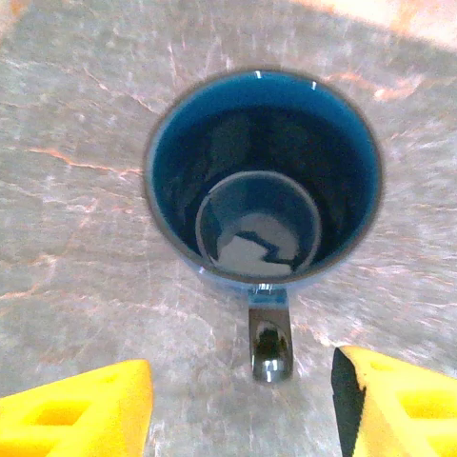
Query: The handle located at <271, 351>, length end to end? (Unit: cm)
Result: About 3 cm.
Query: Camera-wise, the mug or the handle located at <271, 351>, which is closer?
Result: The handle.
